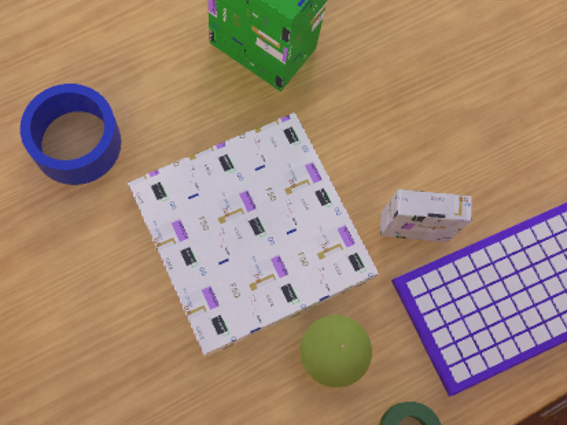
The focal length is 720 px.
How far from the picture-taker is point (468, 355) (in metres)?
0.729

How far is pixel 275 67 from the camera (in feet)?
2.538

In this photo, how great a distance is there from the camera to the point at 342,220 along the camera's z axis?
743mm

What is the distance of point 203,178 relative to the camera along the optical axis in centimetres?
74.5

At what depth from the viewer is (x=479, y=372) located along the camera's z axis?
72.5 cm

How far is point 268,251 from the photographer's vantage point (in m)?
0.728

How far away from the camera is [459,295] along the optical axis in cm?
74.6

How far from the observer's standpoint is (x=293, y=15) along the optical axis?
2.206 ft

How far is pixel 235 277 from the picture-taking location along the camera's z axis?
71.8 cm
